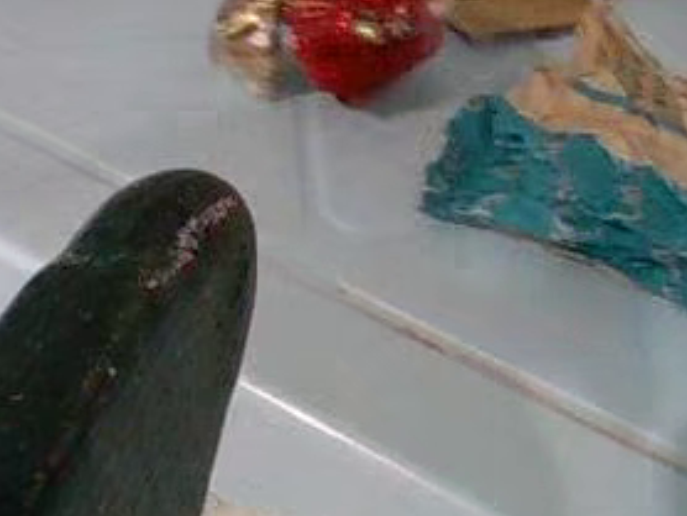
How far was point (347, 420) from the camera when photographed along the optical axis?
0.205 metres

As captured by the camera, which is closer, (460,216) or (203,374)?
(203,374)

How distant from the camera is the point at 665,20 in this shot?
0.350 meters

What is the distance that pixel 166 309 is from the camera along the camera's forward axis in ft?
0.266

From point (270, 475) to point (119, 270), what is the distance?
0.144 m

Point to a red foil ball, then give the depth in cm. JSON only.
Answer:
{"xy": [342, 13], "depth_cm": 27.1}

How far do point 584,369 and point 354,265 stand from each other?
5.9 cm

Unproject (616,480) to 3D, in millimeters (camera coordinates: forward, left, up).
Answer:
(195, -53, -43)

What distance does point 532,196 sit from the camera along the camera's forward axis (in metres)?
0.238

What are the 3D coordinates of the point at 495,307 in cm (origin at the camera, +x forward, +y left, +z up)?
(23.2, -3.5, -1.1)

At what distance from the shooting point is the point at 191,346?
87 mm

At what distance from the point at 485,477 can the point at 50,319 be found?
0.441 ft

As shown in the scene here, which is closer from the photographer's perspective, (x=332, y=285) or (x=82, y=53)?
(x=332, y=285)

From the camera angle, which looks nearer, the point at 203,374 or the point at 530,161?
the point at 203,374

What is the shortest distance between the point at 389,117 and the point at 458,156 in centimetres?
4.8

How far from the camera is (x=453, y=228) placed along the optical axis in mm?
254

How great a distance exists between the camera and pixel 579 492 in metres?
0.193

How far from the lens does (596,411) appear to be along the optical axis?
0.684ft
